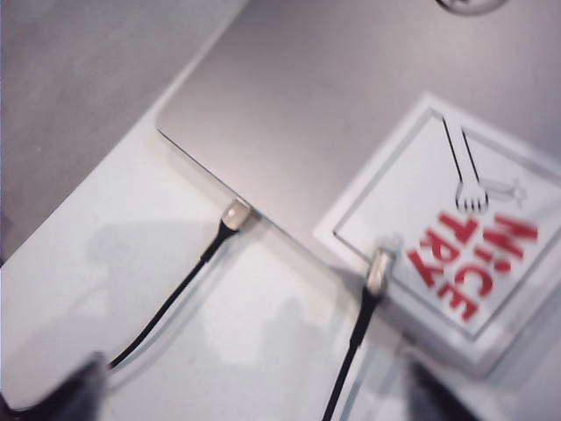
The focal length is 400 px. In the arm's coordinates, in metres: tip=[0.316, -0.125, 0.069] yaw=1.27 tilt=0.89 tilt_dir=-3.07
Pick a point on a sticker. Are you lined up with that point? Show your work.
Sticker: pixel (466, 197)
Spot straight below the gripper: (354, 355)
Error right in the image ≈ 0.053 m
Error up in the image ≈ 0.069 m
Image right, in the arm's axes = (cos(yaw), sin(yaw)) = (cos(1.27), sin(1.27)) = (0.296, 0.955)
Image up, in the arm's axes = (-sin(yaw), cos(yaw)) = (-0.955, 0.296)
Move = error right × image right + error up × image up = 0.053 × (0.296, 0.955) + 0.069 × (-0.955, 0.296) = (-0.050, 0.071) m
Goal = tip + move = (0.316, -0.125) + (-0.050, 0.071) = (0.266, -0.054) m
Distance to move = √((-0.050)² + 0.071²) = 0.087 m
Lined up (within 0.02 m)? 0.087 ≥ 0.02, so no
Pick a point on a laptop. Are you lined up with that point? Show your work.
Laptop: pixel (365, 122)
Spot straight below the gripper: (354, 355)
Error right in the image ≈ 0.010 m
Error up in the image ≈ 0.113 m
Image right, in the arm's axes = (cos(yaw), sin(yaw)) = (cos(1.27), sin(1.27)) = (0.296, 0.955)
Image up, in the arm's axes = (-sin(yaw), cos(yaw)) = (-0.955, 0.296)
Move = error right × image right + error up × image up = 0.010 × (0.296, 0.955) + 0.113 × (-0.955, 0.296) = (-0.105, 0.043) m
Goal = tip + move = (0.316, -0.125) + (-0.105, 0.043) = (0.211, -0.082) m
Distance to move = √((-0.105)² + 0.043²) = 0.113 m
Lined up (within 0.02 m)? 0.113 ≥ 0.02, so no
